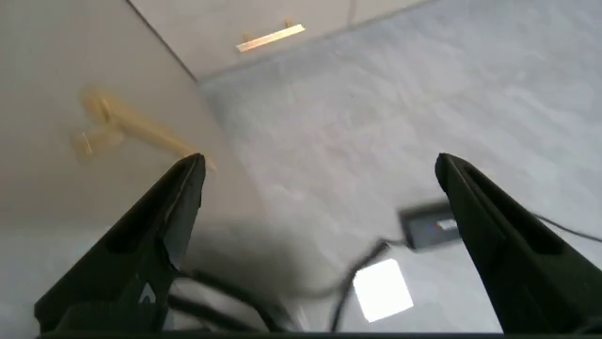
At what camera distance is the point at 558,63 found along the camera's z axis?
2.704 feet

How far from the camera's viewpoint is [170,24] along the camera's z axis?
55.1cm

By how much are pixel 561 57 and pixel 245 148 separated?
89.6cm

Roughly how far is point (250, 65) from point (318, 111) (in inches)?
8.57

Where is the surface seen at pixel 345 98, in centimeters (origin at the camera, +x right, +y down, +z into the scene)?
(12.8, -19.9, 86.1)

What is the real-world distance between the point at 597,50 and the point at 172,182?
115.2cm

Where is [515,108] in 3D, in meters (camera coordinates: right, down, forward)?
(0.581, -0.163, 0.818)

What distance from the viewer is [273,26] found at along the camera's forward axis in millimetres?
665

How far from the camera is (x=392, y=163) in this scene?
32.48 inches

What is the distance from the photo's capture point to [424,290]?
0.777 meters

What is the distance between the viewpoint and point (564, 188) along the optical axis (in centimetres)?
79.1

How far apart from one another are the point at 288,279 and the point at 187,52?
60.0 centimetres

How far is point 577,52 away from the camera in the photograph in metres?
0.824

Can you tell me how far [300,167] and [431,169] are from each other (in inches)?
13.97

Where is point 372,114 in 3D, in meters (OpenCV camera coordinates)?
(0.205, -0.154, 0.863)

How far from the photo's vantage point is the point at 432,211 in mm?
813

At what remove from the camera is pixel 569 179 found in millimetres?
788

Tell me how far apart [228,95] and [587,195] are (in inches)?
38.86
